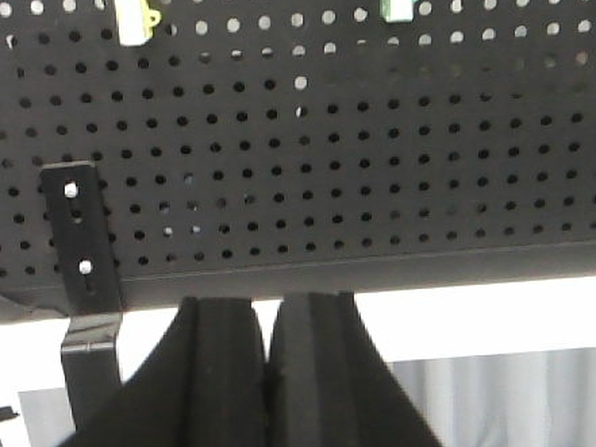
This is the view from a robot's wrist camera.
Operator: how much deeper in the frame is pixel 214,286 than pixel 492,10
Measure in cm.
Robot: 5
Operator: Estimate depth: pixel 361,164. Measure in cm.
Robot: 36
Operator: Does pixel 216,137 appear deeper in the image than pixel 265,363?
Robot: yes
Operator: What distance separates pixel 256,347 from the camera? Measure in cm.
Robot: 10
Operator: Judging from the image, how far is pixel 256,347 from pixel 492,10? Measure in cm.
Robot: 29
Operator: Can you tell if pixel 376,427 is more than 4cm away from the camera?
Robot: yes
